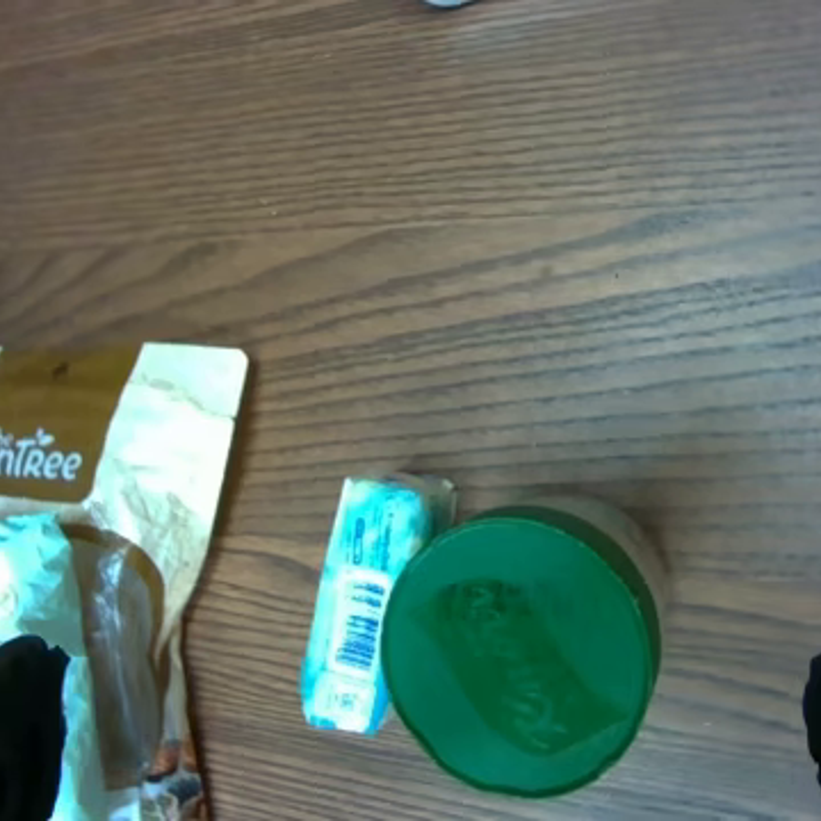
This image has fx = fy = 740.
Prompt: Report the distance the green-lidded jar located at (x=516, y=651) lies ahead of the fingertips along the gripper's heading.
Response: approx. 2.4 in

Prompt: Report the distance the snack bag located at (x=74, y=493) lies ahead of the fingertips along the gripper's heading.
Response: approx. 6.1 in

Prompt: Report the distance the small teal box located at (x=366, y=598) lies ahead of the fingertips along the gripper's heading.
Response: approx. 4.2 in

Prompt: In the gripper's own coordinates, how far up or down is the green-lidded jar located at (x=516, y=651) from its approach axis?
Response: 2.0 in down

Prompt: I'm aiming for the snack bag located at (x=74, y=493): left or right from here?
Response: left

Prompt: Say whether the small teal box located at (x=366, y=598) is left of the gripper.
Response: yes

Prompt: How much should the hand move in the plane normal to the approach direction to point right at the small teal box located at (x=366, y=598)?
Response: 1.1 in left, then 2.9 in down

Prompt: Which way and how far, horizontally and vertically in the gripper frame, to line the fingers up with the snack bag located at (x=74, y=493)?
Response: 5.4 in left, then 2.6 in down

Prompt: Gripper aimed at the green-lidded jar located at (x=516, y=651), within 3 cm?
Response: no

